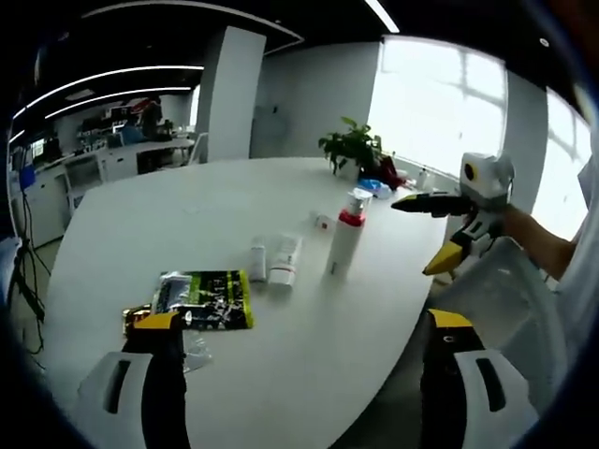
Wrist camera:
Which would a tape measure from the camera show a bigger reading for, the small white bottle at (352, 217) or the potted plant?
the potted plant

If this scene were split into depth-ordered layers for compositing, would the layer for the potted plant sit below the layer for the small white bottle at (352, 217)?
yes

